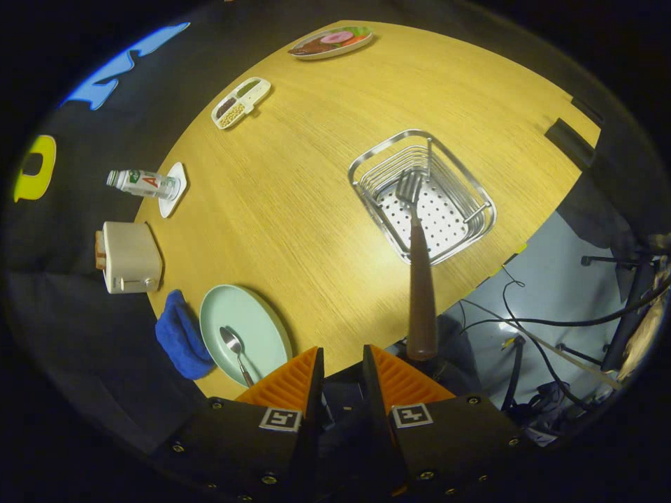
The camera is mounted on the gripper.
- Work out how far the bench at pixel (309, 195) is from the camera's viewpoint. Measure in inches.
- 11 inches.
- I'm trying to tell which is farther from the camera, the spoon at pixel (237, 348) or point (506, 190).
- The spoon at pixel (237, 348).
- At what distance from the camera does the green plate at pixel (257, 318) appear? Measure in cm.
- 31 centimetres.
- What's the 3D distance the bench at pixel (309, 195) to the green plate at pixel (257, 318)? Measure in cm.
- 21 centimetres.
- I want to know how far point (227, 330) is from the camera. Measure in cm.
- 32 centimetres.
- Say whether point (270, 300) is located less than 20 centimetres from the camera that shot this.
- No.
